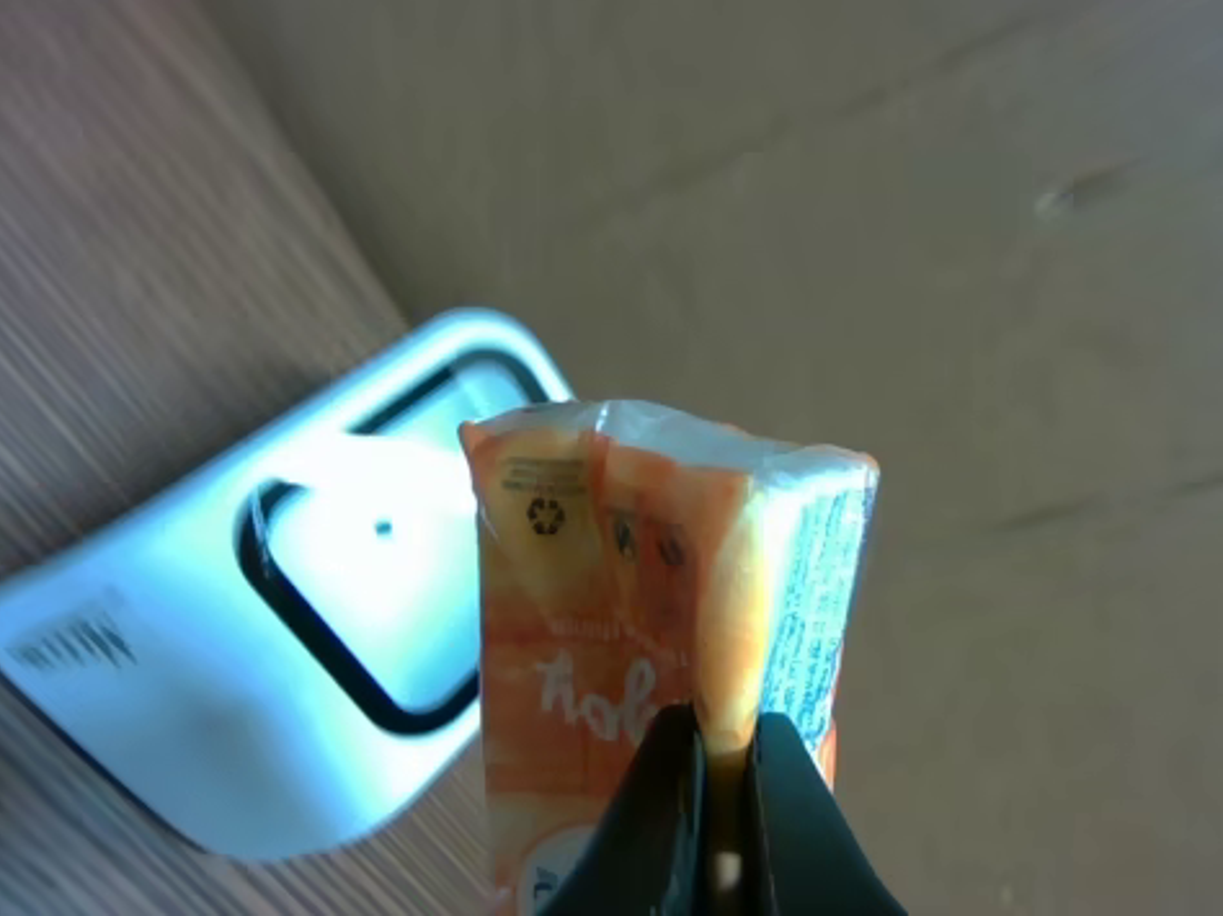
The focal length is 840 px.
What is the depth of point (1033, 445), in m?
0.266
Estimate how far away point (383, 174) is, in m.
0.297
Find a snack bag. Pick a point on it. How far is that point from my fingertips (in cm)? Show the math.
Where the fingertips would meet: at (734, 755), depth ~ 9.5 cm
Snack bag: at (672, 527), depth ~ 8.8 cm
Forward = object depth - fingertip depth = 8.8 - 9.5 = -0.7 cm
Right of the fingertips ~ -0.6 cm
Down from the fingertips ~ -2.7 cm
Straight-line distance = sqrt(forward**2 + right**2 + down**2) = sqrt((-0.7)**2 + (-0.6)**2 + (-2.7)**2) = 2.9 cm
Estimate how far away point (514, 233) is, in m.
0.290
